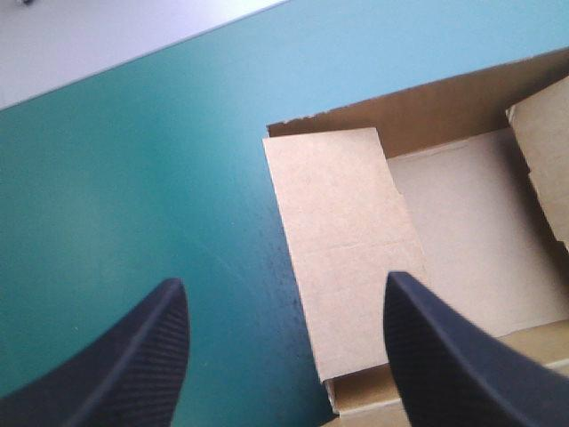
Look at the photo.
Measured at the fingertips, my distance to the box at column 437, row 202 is 320 millimetres.
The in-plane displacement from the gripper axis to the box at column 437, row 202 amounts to 145 millimetres to the right and 81 millimetres down.
